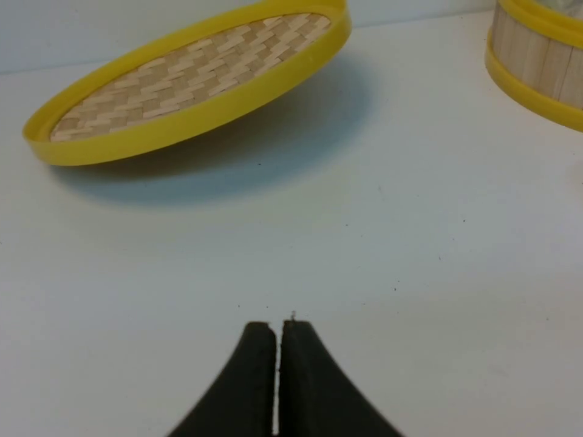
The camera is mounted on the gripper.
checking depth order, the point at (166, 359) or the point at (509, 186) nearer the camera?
the point at (166, 359)
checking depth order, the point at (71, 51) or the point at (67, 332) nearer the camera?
the point at (67, 332)
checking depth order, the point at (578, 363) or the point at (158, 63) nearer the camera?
the point at (578, 363)
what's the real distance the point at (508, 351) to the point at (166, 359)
0.162 m
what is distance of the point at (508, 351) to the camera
0.262 m
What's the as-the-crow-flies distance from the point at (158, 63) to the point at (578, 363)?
0.371 m
